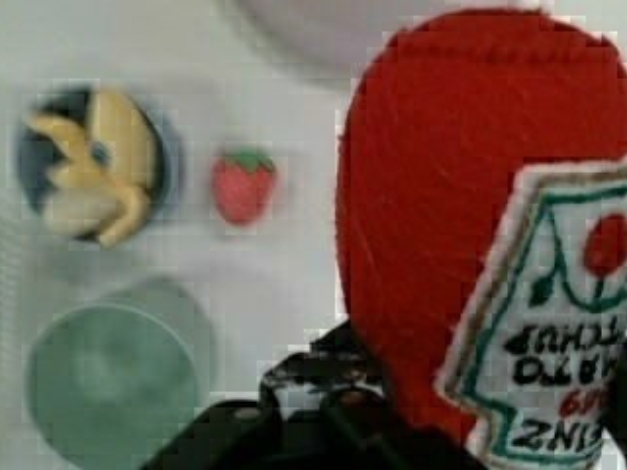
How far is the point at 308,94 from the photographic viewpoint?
0.444 m

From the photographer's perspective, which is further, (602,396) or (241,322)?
(241,322)

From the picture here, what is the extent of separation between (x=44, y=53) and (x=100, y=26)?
4.7cm

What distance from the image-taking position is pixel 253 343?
0.446 meters

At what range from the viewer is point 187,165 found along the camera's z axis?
17.79 inches

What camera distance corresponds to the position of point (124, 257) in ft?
1.493

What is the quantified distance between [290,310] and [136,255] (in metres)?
0.121

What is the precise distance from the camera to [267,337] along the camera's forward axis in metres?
0.446

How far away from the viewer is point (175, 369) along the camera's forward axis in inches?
17.55

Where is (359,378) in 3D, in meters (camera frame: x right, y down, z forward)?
(0.009, 0.028, 0.116)

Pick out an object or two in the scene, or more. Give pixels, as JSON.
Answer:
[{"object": "Ketchup", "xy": [477, 226]}]

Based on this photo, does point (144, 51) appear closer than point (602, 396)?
No

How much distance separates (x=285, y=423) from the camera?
109 mm

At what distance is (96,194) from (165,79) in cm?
10.2

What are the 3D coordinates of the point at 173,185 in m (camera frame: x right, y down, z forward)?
(-0.103, -0.037, 0.453)

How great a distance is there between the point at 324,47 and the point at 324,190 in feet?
0.338

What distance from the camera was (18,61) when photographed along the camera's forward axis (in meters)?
0.464

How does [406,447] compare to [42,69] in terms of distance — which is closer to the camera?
[406,447]
